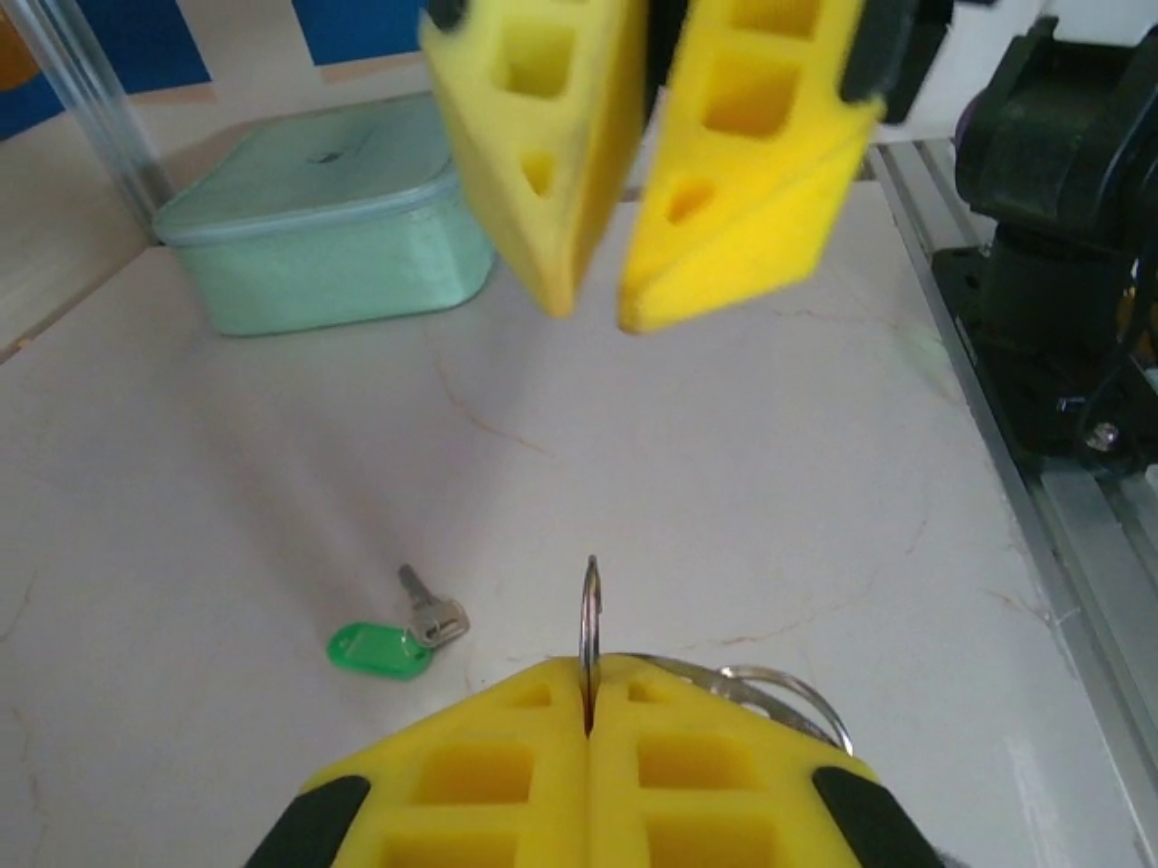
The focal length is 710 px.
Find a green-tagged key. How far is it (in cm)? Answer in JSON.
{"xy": [375, 650], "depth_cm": 30.3}
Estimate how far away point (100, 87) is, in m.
0.683
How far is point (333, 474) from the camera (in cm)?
40.0
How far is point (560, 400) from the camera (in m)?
0.419
